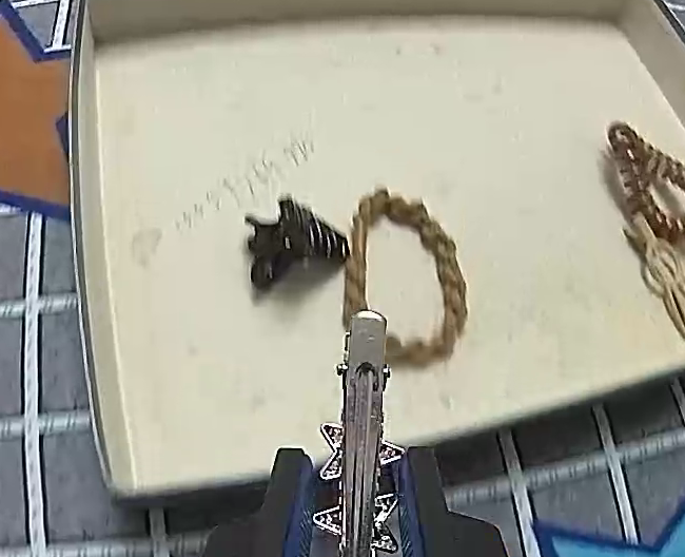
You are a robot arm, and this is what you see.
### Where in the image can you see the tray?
109,254

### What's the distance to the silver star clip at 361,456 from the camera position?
About 12.6 cm

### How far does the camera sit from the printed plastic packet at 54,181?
This photo doesn't show any printed plastic packet.

